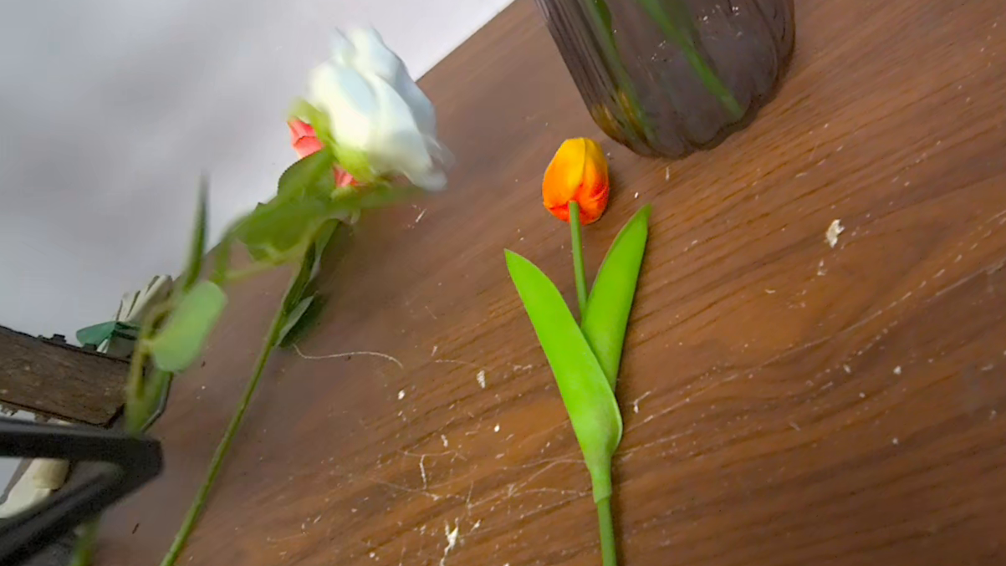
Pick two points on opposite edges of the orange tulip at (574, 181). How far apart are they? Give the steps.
True size ≈ 3.3 cm
Opposite edges: (543, 181), (610, 181)
Size in the image = 610 - 543 = 67 px
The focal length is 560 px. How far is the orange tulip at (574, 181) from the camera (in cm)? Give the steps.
Distance = focal length · true size / size in the image = 560 · 3.3 / 67 = 27.6 cm
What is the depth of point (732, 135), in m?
0.261
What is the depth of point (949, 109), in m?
0.204
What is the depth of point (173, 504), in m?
0.401
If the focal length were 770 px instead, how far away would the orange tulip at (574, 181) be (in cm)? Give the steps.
Distance = focal length · true size / size in the image = 770 · 3.3 / 67 = 37.9 cm
